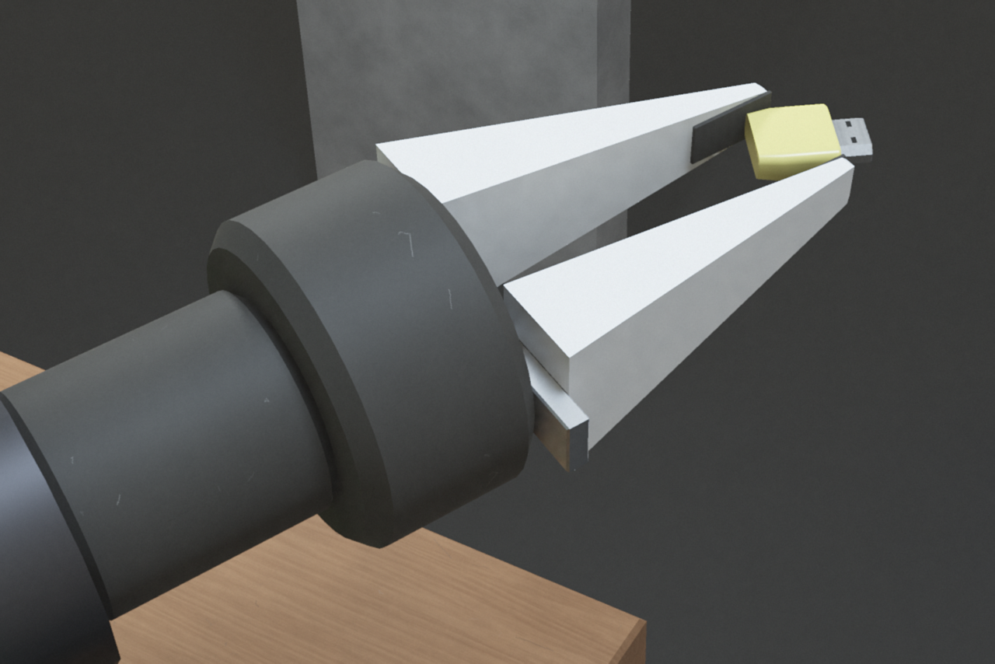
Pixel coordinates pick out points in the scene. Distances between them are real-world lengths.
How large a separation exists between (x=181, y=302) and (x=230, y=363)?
146.2 centimetres

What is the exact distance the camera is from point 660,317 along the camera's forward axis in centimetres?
41.0

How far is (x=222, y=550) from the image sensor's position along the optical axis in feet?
1.265

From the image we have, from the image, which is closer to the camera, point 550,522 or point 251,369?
point 251,369

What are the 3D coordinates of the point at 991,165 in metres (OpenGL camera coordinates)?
(0.537, 0.181, -1.954)

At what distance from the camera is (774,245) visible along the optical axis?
43.5cm

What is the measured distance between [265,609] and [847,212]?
4.458ft

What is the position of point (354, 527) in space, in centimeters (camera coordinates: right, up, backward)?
(-3.2, -4.4, -40.4)

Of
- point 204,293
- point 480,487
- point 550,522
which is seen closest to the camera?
point 480,487

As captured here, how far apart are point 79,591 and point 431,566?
0.299 m

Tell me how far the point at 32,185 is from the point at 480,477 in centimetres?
167.7

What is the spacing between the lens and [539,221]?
1.463ft

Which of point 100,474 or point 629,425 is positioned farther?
point 629,425

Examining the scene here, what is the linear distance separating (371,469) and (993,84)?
182.8 cm

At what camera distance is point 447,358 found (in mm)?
379

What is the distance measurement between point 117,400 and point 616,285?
4.46 inches

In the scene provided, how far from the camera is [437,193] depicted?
0.423 m

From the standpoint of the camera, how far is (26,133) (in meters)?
2.065

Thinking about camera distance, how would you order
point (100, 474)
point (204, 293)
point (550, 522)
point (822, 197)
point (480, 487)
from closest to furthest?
1. point (100, 474)
2. point (480, 487)
3. point (822, 197)
4. point (550, 522)
5. point (204, 293)

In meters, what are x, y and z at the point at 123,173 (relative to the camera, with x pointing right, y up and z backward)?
(-0.416, 0.176, -1.996)

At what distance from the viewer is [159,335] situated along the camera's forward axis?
386 millimetres

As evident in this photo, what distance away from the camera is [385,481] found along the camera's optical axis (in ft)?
1.249
